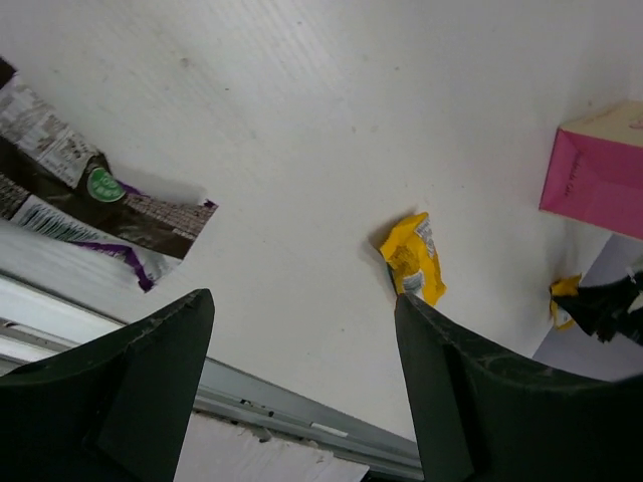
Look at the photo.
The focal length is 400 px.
Please give distance of the metal rail at pixel <262, 403> from the point at <426, 132>. -> approximately 26.9 centimeters
Tell me the distance from the viewpoint to the point at <342, 157>. -> approximately 28.2 centimeters
Of the dark brown wrapper at pixel <91, 196> and the metal rail at pixel <262, 403>, which one is farther from the camera? -> the metal rail
How much farther than the point at <427, 316> is the point at <528, 339> from the camera? -> approximately 60.5 centimeters
Between the point at <427, 316> and the dark brown wrapper at pixel <91, 196>, what's the distance? -> approximately 15.2 centimeters
Depth reading at the point at <453, 283>? -> approximately 45.4 centimeters
distance camera the point at <426, 132> -> approximately 32.7 centimeters
Now find how far the point at <528, 339> is from the point at <290, 316>. -> approximately 58.1 centimeters
